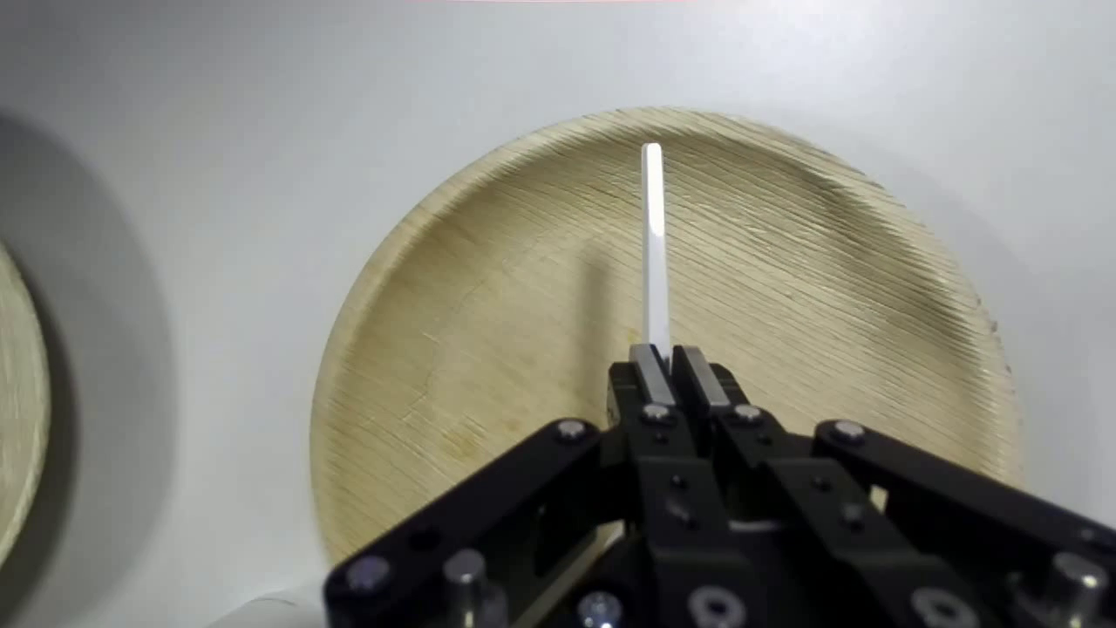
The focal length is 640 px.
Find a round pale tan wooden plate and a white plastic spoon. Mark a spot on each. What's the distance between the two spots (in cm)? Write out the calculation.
Round pale tan wooden plate: at (487, 306), depth ~ 24.3 cm
White plastic spoon: at (654, 244), depth ~ 18.8 cm
Gap in the image plane ~ 5.8 cm
Depth gap = 24.3 - 18.8 = 5.5 cm
Total distance = sqrt(gap in the image plane**2 + depth gap**2) = sqrt(5.8**2 + 5.5**2) = 8.0 cm
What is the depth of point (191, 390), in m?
0.268
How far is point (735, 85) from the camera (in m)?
0.247
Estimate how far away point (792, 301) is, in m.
0.238
